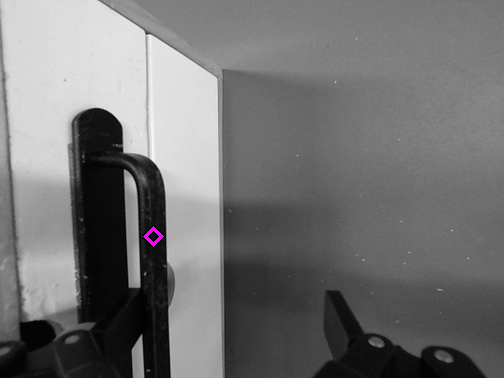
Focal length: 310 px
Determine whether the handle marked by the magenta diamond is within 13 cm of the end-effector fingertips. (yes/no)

yes

